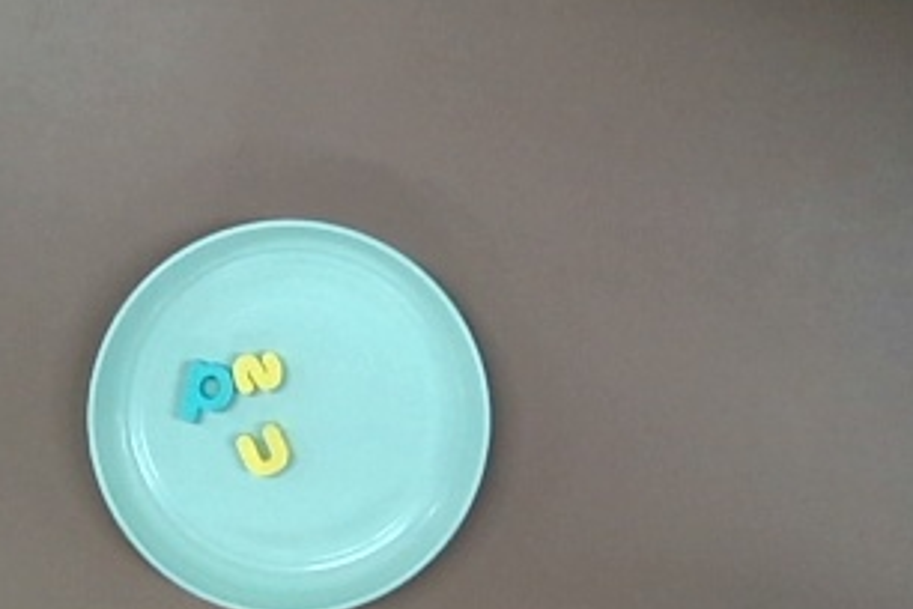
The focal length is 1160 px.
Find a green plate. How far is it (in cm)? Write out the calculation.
Pixel: (338, 529)
Opposite edges: (88, 419), (490, 419)
Size in pixels = 490 - 88 = 402 px
Real size ~ 20.1 cm
Depth = focal length * real size / size in pixels = 1160 * 20.1 / 402 = 58.0 cm
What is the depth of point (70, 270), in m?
0.59
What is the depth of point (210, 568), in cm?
58.8
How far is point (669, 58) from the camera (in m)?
0.59
